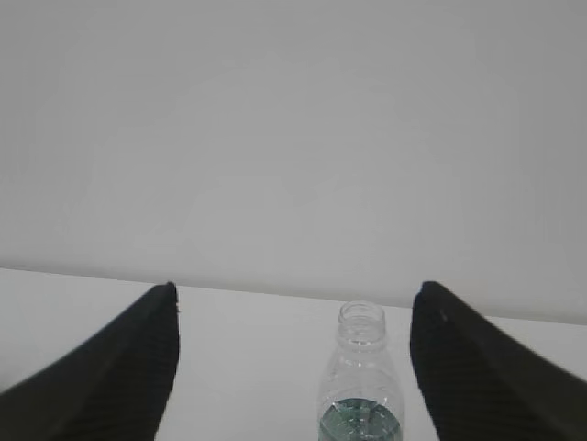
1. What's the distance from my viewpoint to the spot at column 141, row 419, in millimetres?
95 millimetres
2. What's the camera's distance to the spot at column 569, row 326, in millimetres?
506 millimetres
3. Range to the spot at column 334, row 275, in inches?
22.8 inches
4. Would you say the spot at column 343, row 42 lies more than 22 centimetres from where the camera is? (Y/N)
Y
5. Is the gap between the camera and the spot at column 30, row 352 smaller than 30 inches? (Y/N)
Y
